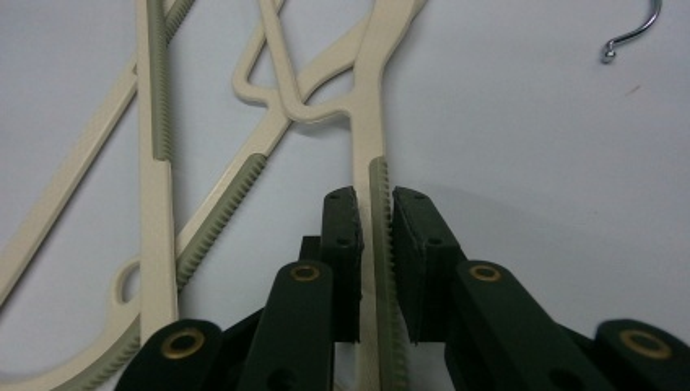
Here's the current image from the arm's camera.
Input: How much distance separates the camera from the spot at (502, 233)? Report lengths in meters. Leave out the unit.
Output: 0.106
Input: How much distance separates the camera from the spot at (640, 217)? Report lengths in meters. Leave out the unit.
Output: 0.101
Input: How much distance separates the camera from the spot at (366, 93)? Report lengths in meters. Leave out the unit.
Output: 0.115
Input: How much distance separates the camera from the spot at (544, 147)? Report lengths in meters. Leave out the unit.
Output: 0.114
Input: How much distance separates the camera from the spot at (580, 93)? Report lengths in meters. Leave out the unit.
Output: 0.120
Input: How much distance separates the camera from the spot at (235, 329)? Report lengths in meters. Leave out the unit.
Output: 0.064
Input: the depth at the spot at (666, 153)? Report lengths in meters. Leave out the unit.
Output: 0.107
